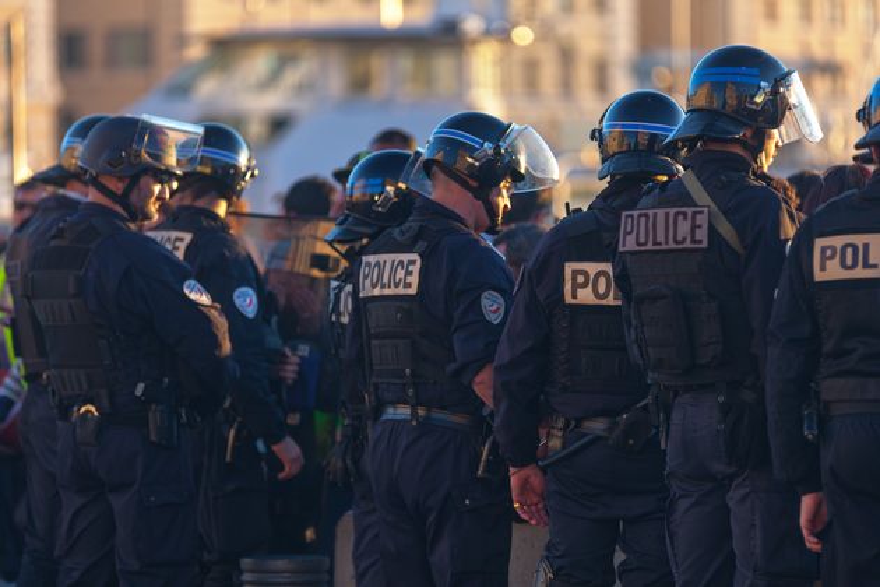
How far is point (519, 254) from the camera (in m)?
22.625
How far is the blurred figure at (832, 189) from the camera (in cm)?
1967.2
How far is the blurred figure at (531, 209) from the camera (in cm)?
2454.7
